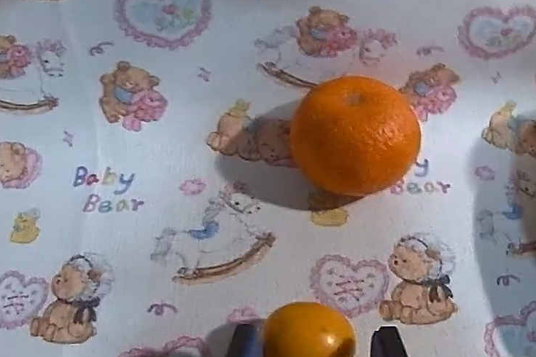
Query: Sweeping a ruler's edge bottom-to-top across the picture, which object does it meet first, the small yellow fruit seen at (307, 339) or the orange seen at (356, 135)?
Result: the small yellow fruit
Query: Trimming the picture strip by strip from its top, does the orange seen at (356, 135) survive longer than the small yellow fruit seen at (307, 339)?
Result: no
